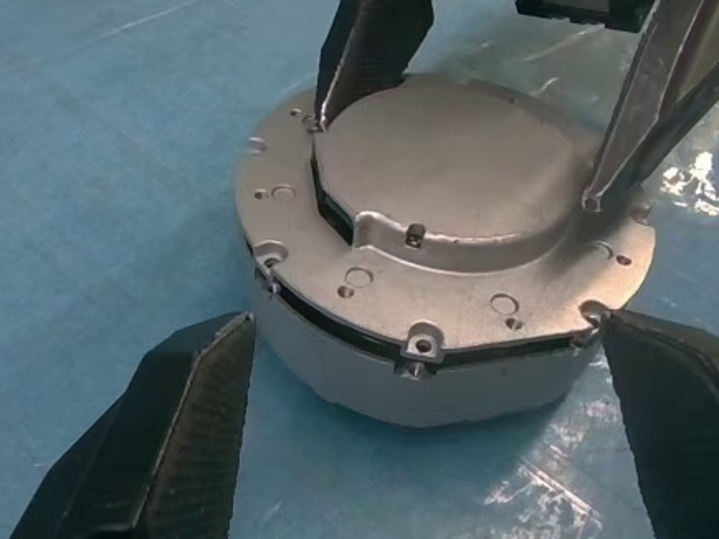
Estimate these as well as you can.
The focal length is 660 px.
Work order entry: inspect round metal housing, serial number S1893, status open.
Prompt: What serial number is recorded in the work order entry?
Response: S1893

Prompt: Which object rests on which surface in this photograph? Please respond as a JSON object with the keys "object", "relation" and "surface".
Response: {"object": "round grey metal housing", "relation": "on", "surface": "blue surface"}

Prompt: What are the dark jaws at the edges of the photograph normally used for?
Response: Gripping and holding objects

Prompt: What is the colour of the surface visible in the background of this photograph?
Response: Blue

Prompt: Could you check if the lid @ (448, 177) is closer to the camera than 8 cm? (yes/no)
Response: no

